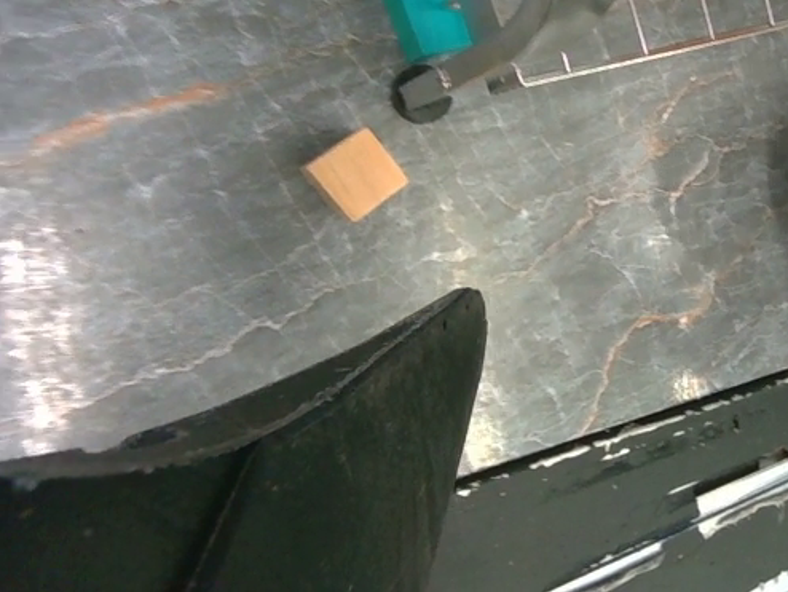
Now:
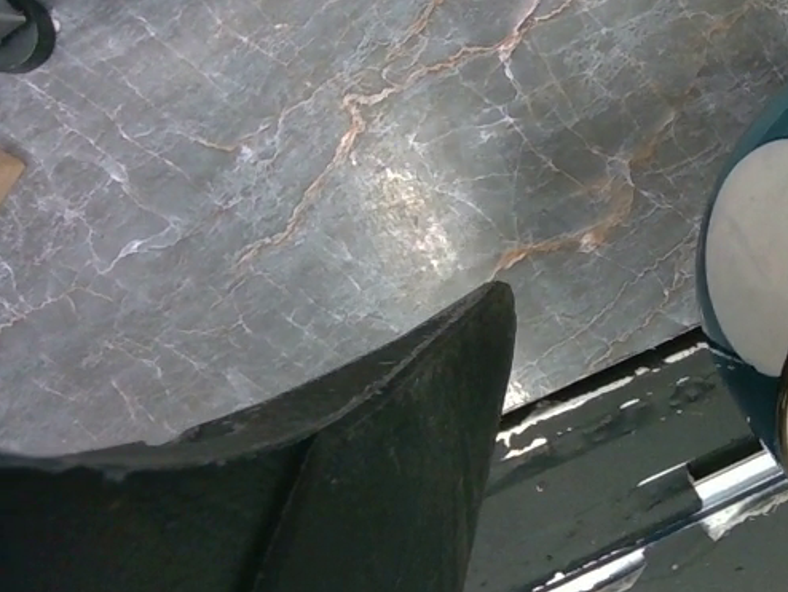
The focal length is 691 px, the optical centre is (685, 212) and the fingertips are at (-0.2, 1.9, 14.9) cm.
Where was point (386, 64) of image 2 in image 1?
[614, 184]
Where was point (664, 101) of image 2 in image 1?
[738, 248]
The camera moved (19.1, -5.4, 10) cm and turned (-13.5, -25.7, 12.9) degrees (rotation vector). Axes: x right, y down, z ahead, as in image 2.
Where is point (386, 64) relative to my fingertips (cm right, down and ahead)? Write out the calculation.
In image 1: (614, 184)
Lens distortion: small
With the camera's turn undone = (614, 184) rotated by (13.5, 25.7, -12.9) degrees = (911, -11)
Parallax in x = 911 − 386 = 525 px
Pixels from centre = 911 − 685 = 226 px
Depth = (focal length × move right − pixels from centre × move ahead) / parallax = (691 × 19.1 − 226 × 10) / 525 = (13198.1 − 2260) / 525 = 10938.1 / 525 = 20.8 cm
Right of the camera = (x − centre x) × depth / focal length = (386 − 685) × 20.8 / 691 = -9.0 cm
Down from the camera = (y − centre y) × depth / focal length = (64 − 212) × 20.8 / 691 = -4.5 cm
Offset = (right, down, depth) − fingertips = (-9.0, -4.5, 20.8) − (-0.2, 1.9, 14.9) = (-8.8, -6.4, 5.9) cm
Would the fingertips close on that exact spot? no
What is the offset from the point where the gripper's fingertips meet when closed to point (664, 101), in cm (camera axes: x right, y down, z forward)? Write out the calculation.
In image 1: (738, 248)
Lens distortion: small
With the camera's turn undone = (738, 248) rotated by (13.5, 25.7, -12.9) degrees = (1076, 20)
Parallax in x = 1076 − 664 = 412 px
Pixels from centre = 1076 − 685 = 391 px
Depth = (focal length × move right − pixels from centre × move ahead) / parallax = (691 × 19.1 − 391 × 10) / 412 = (13198.1 − 3910) / 412 = 9288.1 / 412 = 22.5 cm
Right of the camera = (x − centre x) × depth / focal length = (664 − 685) × 22.5 / 691 = -0.7 cm
Down from the camera = (y − centre y) × depth / focal length = (101 − 212) × 22.5 / 691 = -3.6 cm
Offset = (right, down, depth) − fingertips = (-0.7, -3.6, 22.5) − (-0.2, 1.9, 14.9) = (-0.5, -5.5, 7.6) cm
Would the fingertips close on that exact spot? no
